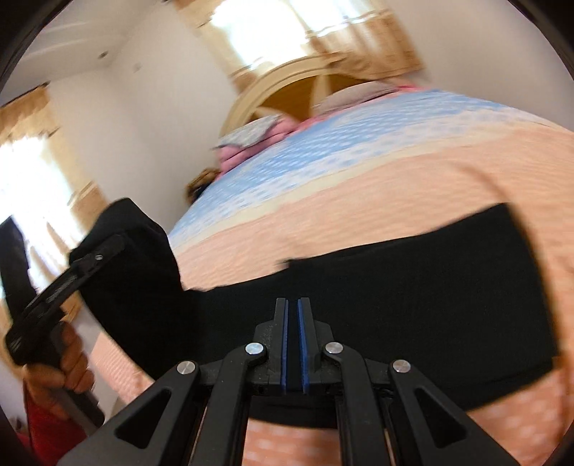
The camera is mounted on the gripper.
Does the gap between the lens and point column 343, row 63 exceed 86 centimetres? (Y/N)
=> Y
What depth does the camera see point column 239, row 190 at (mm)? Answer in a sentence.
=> Relative to the camera, point column 239, row 190 sits at a depth of 776 millimetres.
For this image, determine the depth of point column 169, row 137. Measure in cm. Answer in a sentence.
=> The estimated depth of point column 169, row 137 from the camera is 190.3 centimetres.
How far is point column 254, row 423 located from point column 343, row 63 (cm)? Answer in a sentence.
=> Taking depth into account, point column 254, row 423 and point column 343, row 63 are 198.1 centimetres apart.
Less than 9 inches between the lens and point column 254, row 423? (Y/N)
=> Y
